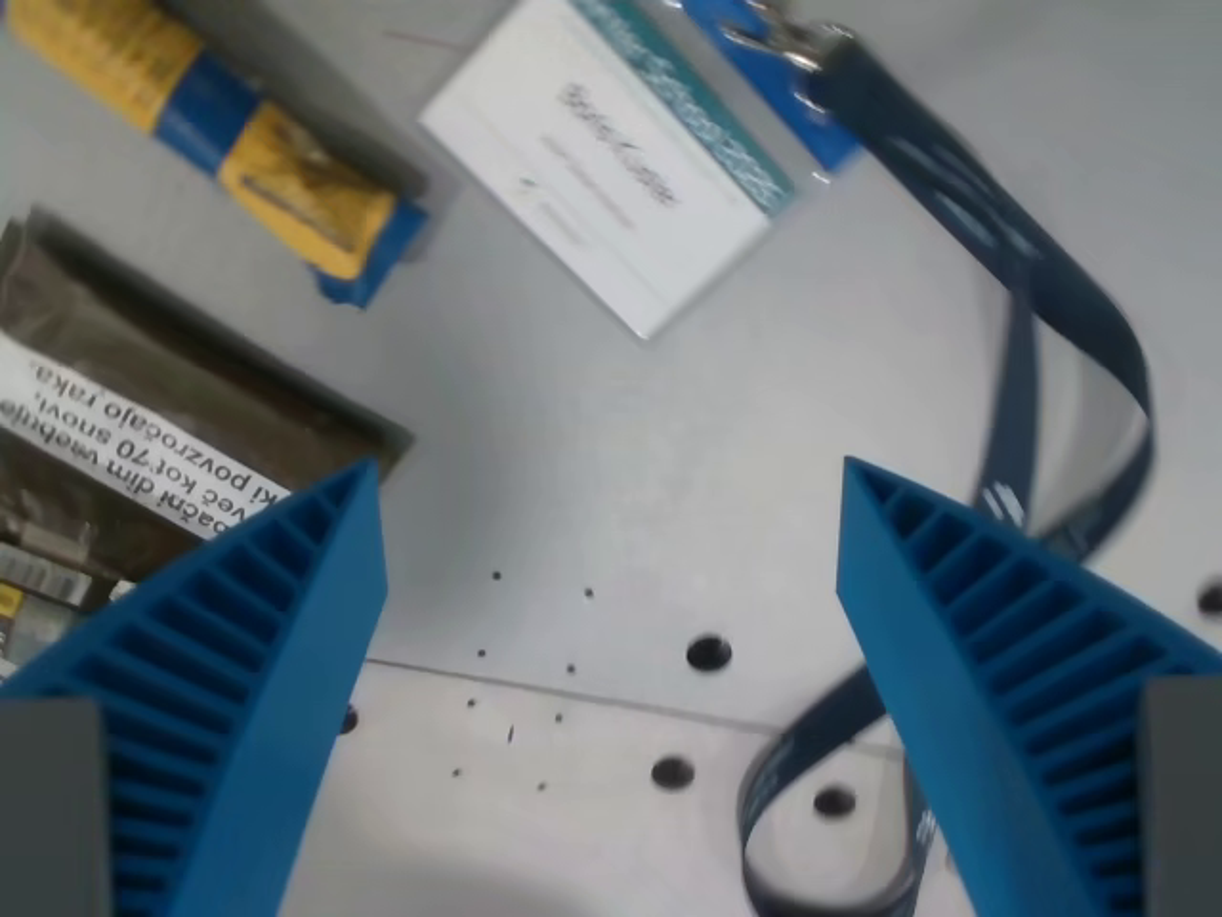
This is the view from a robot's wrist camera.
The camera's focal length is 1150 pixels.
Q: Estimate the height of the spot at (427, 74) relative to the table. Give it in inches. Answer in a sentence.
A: It's 0.0 inches up.
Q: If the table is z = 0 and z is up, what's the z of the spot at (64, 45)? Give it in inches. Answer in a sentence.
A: Its height is 1.3 inches.
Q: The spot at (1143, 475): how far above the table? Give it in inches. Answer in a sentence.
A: It's 0.7 inches up.
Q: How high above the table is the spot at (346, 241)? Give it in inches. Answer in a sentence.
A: It's 1.2 inches up.
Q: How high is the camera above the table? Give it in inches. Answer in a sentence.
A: The camera is at 15.0 inches.
